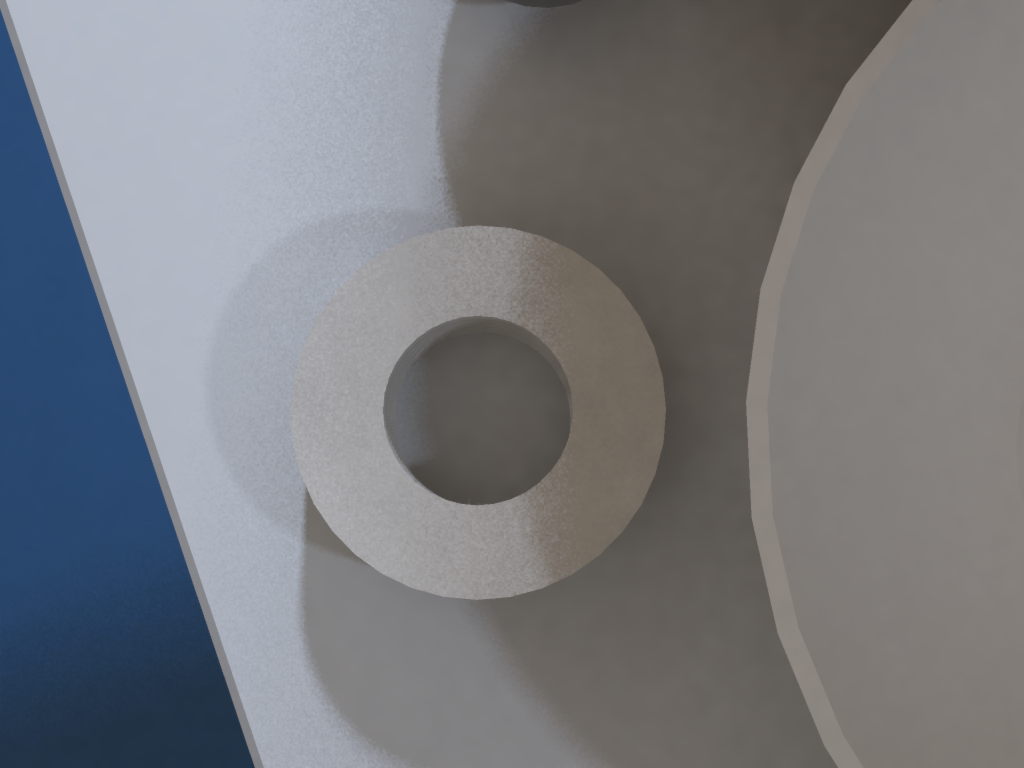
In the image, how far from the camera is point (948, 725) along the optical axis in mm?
224

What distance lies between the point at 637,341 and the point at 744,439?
32mm

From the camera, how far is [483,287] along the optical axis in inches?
9.34

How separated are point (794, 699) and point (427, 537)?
0.07 meters

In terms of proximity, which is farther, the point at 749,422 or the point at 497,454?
the point at 497,454

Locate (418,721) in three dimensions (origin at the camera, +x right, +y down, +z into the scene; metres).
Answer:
(-0.017, 0.060, 0.248)

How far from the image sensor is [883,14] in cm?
26.1

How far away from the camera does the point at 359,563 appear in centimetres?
25.2

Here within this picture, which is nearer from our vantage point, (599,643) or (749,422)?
(749,422)

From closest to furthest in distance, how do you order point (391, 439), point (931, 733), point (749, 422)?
1. point (749, 422)
2. point (931, 733)
3. point (391, 439)

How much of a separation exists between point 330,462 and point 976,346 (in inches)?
4.54

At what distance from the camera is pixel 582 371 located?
0.23 metres

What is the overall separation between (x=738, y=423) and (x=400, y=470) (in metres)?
0.06

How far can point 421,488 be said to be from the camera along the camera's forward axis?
9.20 inches

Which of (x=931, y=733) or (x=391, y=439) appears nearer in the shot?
(x=931, y=733)

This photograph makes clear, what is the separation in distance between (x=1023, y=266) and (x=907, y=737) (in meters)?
0.09

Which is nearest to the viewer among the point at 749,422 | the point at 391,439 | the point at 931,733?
the point at 749,422

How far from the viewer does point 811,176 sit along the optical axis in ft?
0.66

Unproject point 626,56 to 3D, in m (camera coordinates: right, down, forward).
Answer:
(0.021, -0.061, 0.261)

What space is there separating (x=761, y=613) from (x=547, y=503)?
0.153 ft

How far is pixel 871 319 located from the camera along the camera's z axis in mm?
232

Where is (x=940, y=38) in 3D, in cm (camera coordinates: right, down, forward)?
(6.5, -5.3, 21.3)

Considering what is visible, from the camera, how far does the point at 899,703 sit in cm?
21.8
